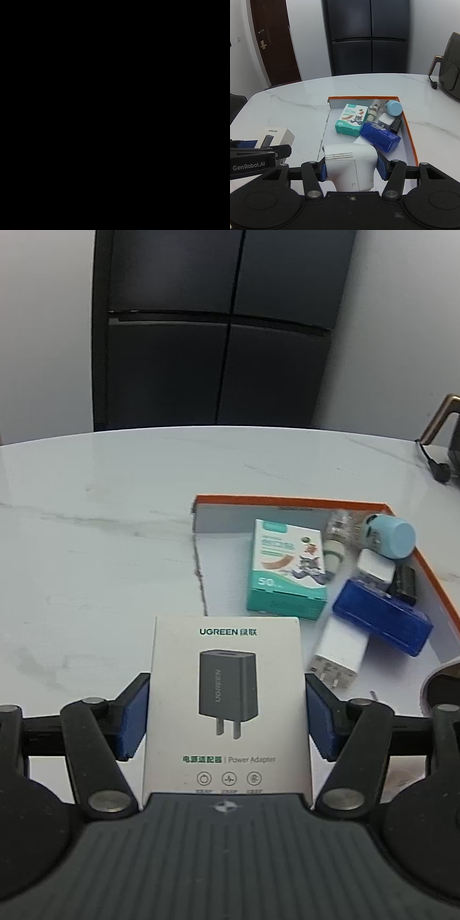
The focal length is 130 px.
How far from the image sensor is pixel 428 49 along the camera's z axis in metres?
0.906

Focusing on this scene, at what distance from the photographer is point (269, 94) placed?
0.649 metres

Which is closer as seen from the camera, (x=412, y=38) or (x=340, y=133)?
(x=340, y=133)

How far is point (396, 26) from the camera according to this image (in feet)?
3.547

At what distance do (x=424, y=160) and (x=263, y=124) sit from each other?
22.29 inches

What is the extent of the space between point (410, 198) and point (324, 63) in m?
1.442

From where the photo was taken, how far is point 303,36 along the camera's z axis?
1.126 metres

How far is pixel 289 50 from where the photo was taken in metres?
1.970

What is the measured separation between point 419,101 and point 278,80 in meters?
2.548

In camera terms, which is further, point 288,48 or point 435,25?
point 288,48

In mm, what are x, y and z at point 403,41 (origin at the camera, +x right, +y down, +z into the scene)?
(617, -806, 1180)

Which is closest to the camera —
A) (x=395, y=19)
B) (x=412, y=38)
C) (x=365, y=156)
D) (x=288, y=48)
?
(x=365, y=156)

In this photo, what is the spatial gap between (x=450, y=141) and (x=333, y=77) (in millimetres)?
601

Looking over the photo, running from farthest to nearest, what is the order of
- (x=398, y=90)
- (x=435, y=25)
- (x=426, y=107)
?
(x=435, y=25) → (x=398, y=90) → (x=426, y=107)

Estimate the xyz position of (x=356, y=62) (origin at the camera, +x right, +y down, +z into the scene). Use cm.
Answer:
(12.3, -57.0, 136.3)

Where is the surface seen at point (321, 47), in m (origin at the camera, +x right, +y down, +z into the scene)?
(-0.241, -0.693, 1.219)

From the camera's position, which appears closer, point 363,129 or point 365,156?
point 365,156

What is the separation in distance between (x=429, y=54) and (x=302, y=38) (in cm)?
122.0

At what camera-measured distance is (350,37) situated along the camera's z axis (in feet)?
3.876

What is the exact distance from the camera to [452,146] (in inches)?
11.43

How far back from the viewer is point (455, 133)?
12.69 inches

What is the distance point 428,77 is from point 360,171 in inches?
28.79

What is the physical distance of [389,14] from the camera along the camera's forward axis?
1006 mm
